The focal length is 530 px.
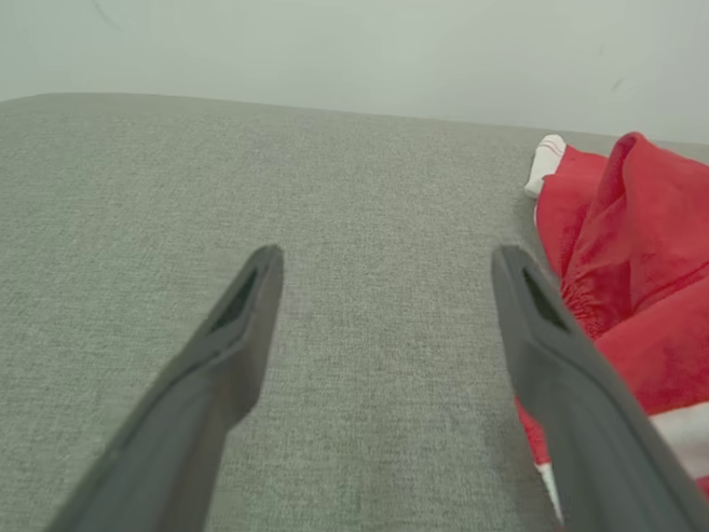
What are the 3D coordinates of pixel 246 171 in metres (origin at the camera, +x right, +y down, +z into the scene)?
(-0.065, -0.057, 0.315)

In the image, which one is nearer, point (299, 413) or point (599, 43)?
point (299, 413)

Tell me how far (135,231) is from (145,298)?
0.165ft

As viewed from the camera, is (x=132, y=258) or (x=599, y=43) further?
(x=599, y=43)

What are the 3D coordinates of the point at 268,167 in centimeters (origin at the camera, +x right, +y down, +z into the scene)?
(-5.3, -5.9, 31.8)

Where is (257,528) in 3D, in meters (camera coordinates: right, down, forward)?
(-0.029, 0.078, 0.166)

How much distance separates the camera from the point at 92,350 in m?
0.210

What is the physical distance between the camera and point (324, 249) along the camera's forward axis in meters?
0.259

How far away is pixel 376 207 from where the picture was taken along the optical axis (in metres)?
0.289

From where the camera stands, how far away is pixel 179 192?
11.52 inches

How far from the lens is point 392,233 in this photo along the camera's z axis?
0.272 m

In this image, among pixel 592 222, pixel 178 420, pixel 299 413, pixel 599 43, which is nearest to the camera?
pixel 178 420

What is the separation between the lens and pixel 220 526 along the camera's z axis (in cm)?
16.6

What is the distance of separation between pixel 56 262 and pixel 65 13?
0.404 metres

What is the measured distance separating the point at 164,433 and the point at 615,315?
18.6cm

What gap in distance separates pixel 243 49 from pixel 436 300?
415 mm

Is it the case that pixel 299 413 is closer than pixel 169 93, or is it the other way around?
pixel 299 413

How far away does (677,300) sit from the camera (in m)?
0.169

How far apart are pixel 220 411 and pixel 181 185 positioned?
0.243 m

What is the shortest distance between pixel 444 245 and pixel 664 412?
0.429 feet

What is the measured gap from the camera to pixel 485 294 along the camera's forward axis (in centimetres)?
24.1

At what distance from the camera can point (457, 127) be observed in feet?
1.317

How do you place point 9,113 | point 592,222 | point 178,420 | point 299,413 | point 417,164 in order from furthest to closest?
point 9,113 → point 417,164 → point 592,222 → point 299,413 → point 178,420
